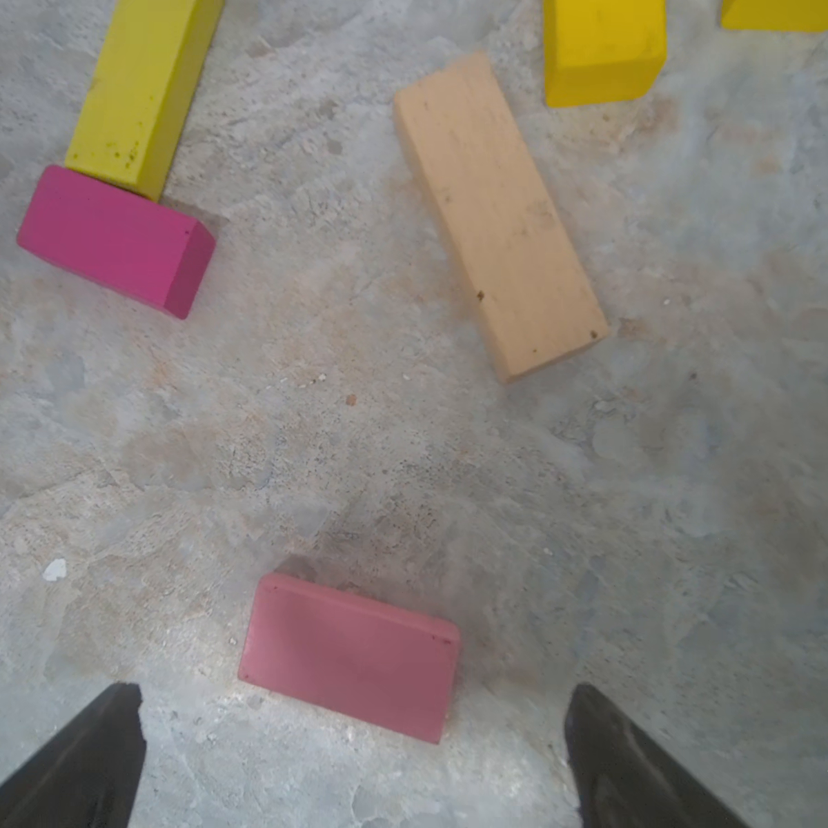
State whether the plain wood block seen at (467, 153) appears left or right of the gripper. right
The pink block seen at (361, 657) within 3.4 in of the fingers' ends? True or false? true
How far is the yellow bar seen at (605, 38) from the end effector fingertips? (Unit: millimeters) 180 mm
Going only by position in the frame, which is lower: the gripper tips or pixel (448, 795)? pixel (448, 795)
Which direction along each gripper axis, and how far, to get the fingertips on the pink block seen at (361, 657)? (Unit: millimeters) 3 mm to the right, 24 mm down, 30 mm forward
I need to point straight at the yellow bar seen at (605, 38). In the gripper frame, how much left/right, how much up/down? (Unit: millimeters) 74 mm to the right, 124 mm up
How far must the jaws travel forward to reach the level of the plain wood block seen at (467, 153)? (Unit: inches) 3.9 in
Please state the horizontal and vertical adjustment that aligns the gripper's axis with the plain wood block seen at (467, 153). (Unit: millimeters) 35 mm to the right, 97 mm up
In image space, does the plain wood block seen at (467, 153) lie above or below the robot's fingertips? above
